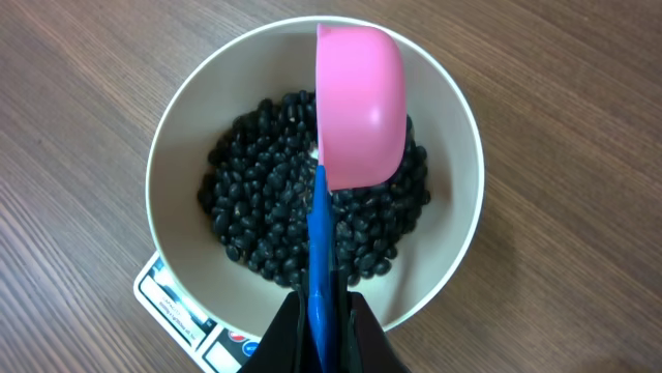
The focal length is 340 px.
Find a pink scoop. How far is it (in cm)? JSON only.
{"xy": [359, 70], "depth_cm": 12.6}
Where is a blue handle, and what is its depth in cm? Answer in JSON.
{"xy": [321, 218], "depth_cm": 9.5}
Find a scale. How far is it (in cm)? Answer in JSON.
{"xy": [219, 348], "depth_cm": 23.4}
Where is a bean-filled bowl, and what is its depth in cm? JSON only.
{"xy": [229, 190], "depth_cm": 20.8}
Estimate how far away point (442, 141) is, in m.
0.183
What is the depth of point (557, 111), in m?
0.255
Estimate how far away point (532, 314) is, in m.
0.228
